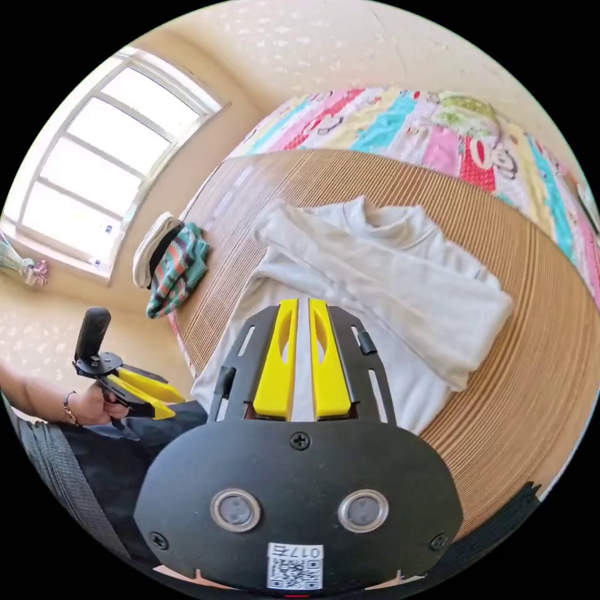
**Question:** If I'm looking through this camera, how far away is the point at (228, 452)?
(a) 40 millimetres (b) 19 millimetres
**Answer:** (a)

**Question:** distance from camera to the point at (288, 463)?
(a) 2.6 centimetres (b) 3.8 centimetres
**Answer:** (b)

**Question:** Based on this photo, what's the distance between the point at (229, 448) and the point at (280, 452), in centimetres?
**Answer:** 1.6 centimetres

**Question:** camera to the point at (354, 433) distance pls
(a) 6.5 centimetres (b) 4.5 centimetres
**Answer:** (b)

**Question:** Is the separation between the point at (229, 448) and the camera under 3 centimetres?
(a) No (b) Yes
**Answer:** (a)

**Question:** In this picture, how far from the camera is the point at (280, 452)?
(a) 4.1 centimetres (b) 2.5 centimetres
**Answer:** (a)

